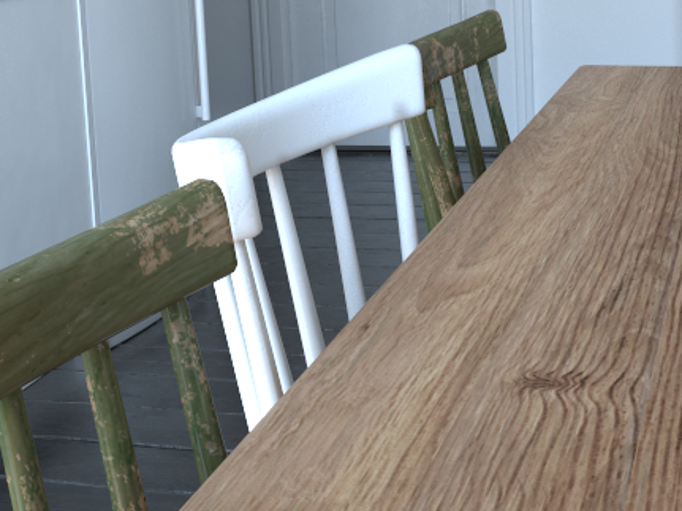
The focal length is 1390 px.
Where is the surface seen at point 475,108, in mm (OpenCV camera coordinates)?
(490, -536, 5061)

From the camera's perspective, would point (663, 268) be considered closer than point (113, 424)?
No

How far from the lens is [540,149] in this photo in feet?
4.48

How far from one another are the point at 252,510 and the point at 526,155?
0.78 metres

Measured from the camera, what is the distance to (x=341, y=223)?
1153mm

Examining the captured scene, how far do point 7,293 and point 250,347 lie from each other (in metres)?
0.25

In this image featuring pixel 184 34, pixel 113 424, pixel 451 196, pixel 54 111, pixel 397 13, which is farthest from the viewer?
pixel 397 13

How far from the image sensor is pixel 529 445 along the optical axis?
67 centimetres

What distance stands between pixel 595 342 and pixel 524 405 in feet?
0.36

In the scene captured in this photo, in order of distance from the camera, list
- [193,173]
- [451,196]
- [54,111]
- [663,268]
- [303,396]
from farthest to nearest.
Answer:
[54,111] > [451,196] > [663,268] > [193,173] > [303,396]

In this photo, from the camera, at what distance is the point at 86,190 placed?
2967 mm

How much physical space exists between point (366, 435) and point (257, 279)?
0.37m

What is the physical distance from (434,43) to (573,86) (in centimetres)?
30

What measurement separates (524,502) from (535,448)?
0.06 meters

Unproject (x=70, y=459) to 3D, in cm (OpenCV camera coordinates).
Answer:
(-48, 36, 253)

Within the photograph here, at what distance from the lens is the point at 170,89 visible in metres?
3.30

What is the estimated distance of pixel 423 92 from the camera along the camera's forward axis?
120 cm

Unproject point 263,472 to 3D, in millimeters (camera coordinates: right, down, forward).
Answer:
(-36, 97, 652)

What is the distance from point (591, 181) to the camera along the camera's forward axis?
1222 mm

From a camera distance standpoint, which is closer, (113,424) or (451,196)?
(113,424)

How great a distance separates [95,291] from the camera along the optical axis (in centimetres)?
68

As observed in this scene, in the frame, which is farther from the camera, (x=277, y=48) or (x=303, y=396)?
(x=277, y=48)

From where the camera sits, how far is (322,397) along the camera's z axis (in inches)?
29.1
